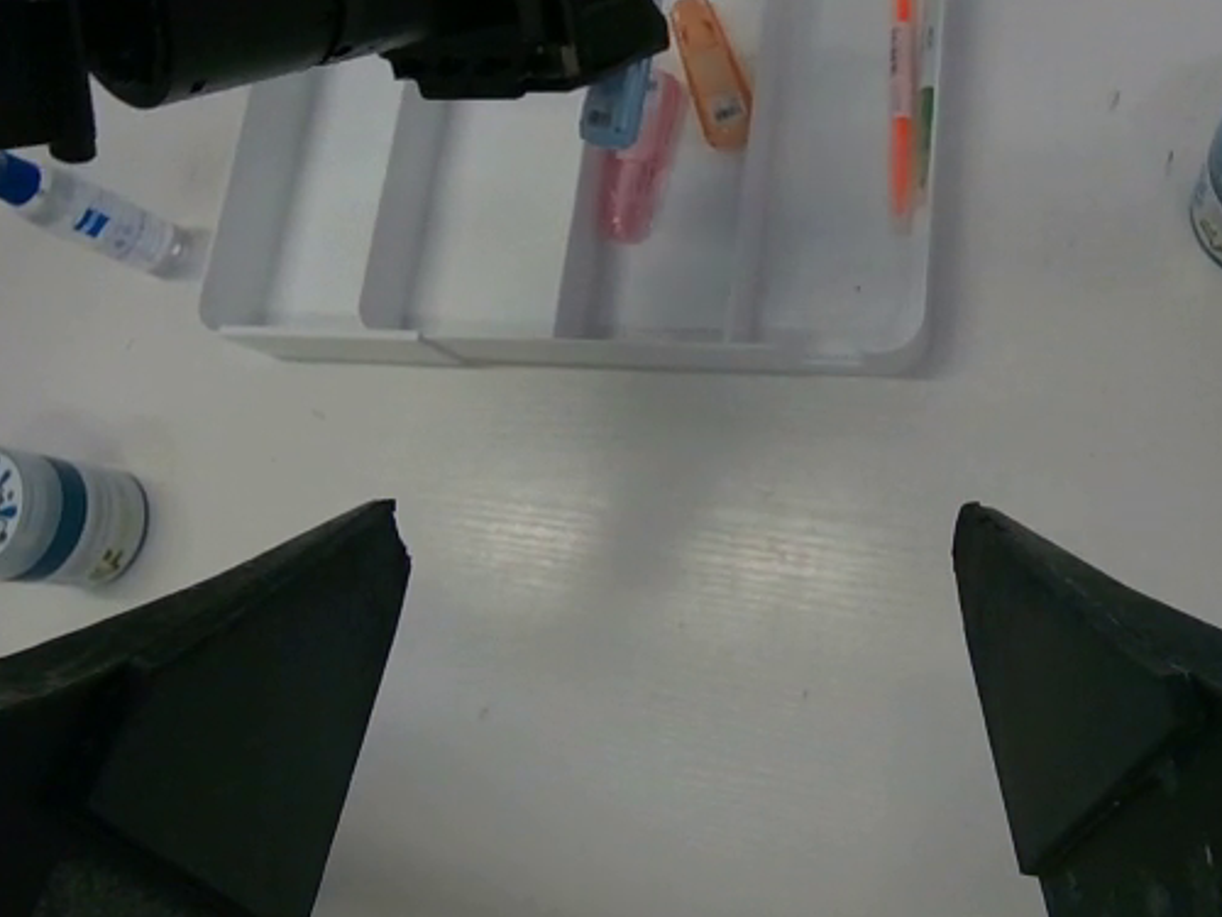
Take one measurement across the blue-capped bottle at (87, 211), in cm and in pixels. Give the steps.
Physical size ≈ 3.1 cm
Edges: (75, 241), (99, 186)
Apparent size = √((99 − 75)² + (241 − 186)²) = 60 px
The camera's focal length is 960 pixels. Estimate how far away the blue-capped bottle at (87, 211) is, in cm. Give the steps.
Distance = focal length × physical size / apparent size = 960 × 3.1 / 60 = 49.6 cm
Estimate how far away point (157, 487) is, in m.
0.51
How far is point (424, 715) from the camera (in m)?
0.43
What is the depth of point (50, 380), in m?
0.55
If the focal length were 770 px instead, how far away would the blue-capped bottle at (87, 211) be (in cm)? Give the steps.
Distance = focal length × physical size / apparent size = 770 × 3.1 / 60 = 39.8 cm
